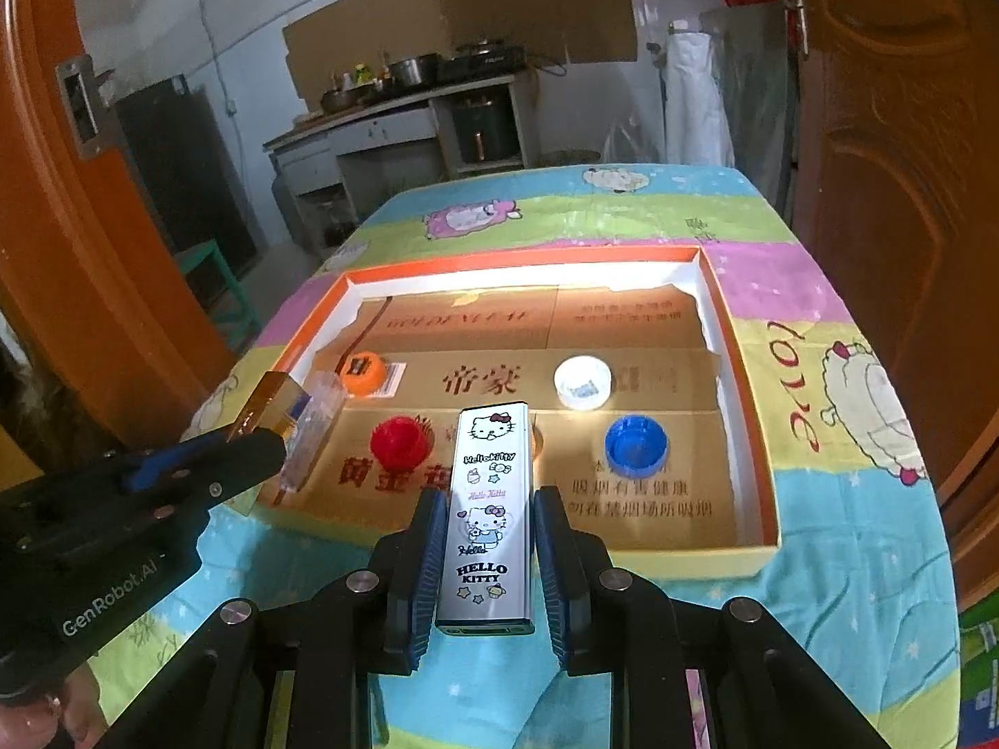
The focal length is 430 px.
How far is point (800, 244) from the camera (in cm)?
32.0
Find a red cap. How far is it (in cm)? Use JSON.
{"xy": [399, 441], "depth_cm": 22.9}
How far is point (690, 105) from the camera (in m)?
1.00
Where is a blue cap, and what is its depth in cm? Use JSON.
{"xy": [636, 446], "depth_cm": 19.5}
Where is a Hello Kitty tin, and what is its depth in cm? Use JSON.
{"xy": [489, 509], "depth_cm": 12.0}
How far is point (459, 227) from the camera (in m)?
0.46
